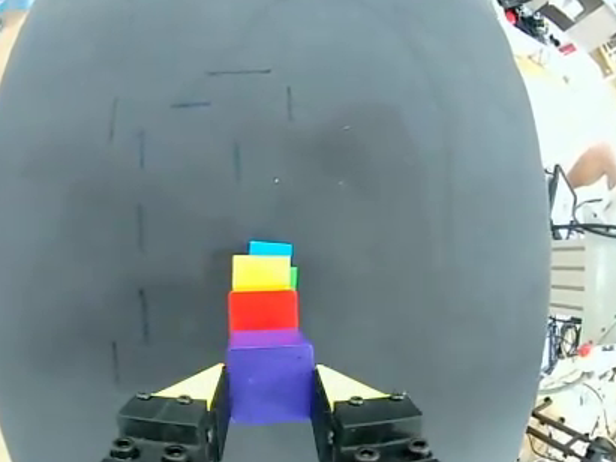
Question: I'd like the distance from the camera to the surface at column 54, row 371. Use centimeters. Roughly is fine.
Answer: It's about 20 cm away.

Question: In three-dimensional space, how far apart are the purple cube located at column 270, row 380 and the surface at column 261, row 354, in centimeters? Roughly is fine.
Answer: That's roughly 1 cm.

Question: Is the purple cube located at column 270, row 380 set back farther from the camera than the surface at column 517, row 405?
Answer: nope

